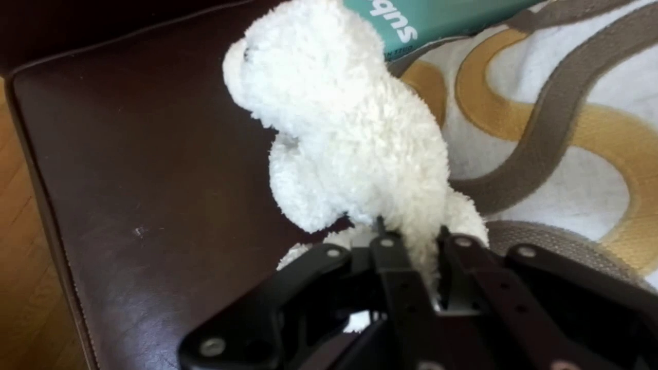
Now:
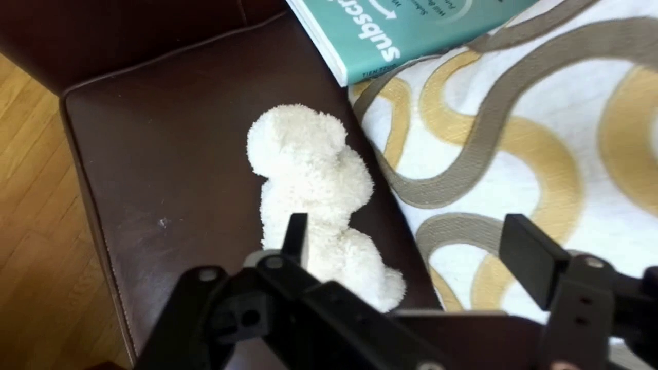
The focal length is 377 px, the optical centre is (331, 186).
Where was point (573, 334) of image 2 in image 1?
on the gripper
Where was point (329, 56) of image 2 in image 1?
hidden
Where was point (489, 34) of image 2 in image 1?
[531, 10]
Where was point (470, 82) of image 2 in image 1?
[524, 63]
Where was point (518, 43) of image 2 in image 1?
[587, 17]
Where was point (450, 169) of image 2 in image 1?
[502, 168]
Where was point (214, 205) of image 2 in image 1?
[200, 210]
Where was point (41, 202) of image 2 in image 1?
out of view
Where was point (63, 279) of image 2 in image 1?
[16, 290]
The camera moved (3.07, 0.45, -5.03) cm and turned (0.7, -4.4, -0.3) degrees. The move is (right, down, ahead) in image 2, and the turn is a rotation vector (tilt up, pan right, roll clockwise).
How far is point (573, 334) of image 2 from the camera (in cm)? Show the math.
In image 1: it moves with the camera, so can't triangulate
Depth by eye ≈ 7.8 cm
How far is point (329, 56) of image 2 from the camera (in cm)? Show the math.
In image 1: hidden, so can't triangulate
Depth by eye ≈ 36.5 cm
